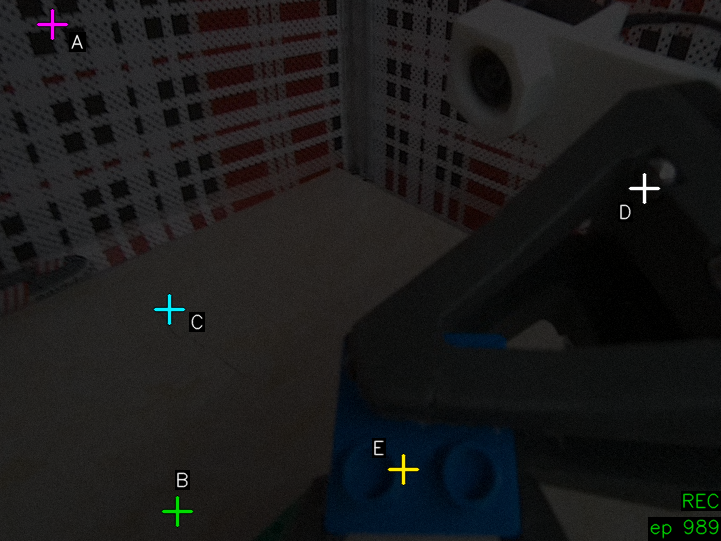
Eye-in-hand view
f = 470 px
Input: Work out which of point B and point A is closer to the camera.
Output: Point B is nearer the lens.
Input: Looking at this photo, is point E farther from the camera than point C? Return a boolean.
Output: False
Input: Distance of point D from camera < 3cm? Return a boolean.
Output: False
